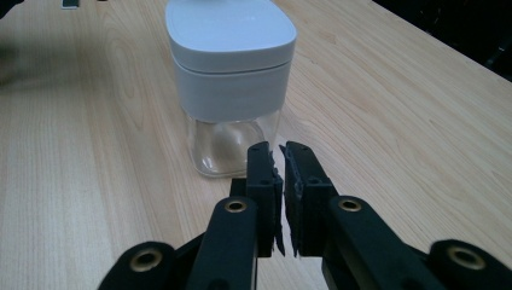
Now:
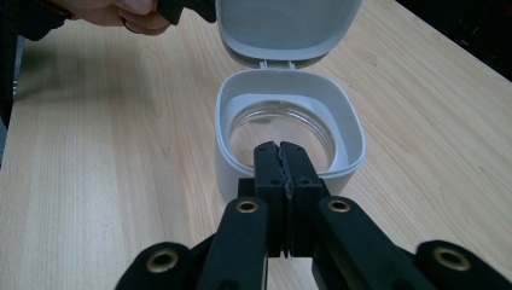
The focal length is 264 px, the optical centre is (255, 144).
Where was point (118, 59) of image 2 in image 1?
[89, 50]
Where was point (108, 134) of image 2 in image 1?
[82, 115]
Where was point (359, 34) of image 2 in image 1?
[318, 18]
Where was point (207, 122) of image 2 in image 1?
[177, 99]
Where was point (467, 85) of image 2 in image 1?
[418, 54]
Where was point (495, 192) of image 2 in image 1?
[443, 139]
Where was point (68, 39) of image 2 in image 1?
[37, 35]
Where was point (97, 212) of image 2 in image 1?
[75, 180]
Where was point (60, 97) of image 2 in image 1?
[33, 86]
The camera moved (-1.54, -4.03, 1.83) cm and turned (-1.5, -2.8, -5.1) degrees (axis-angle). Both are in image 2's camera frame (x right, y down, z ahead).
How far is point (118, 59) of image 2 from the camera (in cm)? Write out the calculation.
Same point in image 1: (89, 50)
Lens distortion: small
With the camera's turn undone = (89, 50) rotated by (1.5, 2.8, 5.1) degrees = (114, 31)
Shift in y = 31 - 59 = -28 px
Pixels from centre = 31 - 144 = -113 px
Depth = (focal length · move down - pixels from centre · move ahead) / shift = (264 · (-4.03) - (-113) · 1.83) / (-28) = (-1063.92 - (-206.79)) / (-28) = -857.13 / (-28) = 30.6 cm
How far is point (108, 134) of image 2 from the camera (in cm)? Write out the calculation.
Same point in image 1: (82, 115)
Lens distortion: small
With the camera's turn undone = (82, 115) rotated by (1.5, 2.8, 5.1) degrees = (103, 95)
Shift in y = 95 - 134 = -39 px
Pixels from centre = 95 - 144 = -49 px
Depth = (focal length · move down - pixels from centre · move ahead) / shift = (264 · (-4.03) - (-49) · 1.83) / (-39) = (-1063.92 - (-89.67)) / (-39) = -974.25 / (-39) = 25.0 cm
